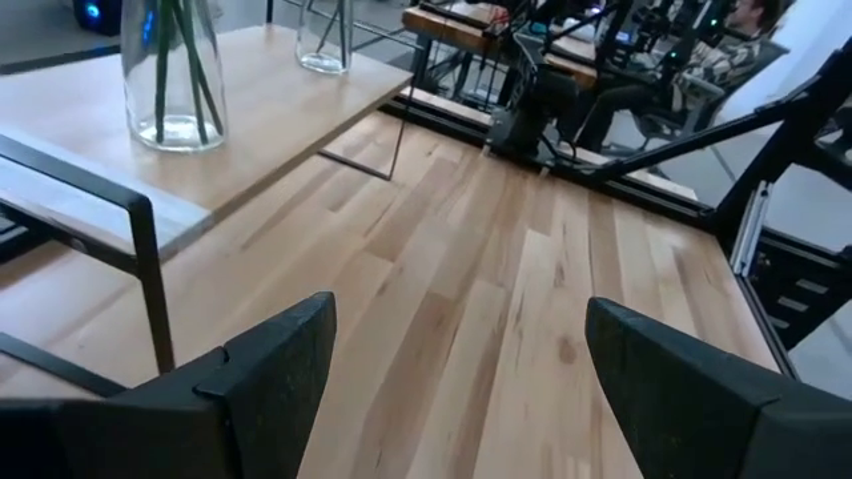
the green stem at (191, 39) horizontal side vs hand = Left
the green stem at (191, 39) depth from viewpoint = 25.2 cm
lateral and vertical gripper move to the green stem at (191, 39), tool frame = Left 15.1 cm; up 8.3 cm
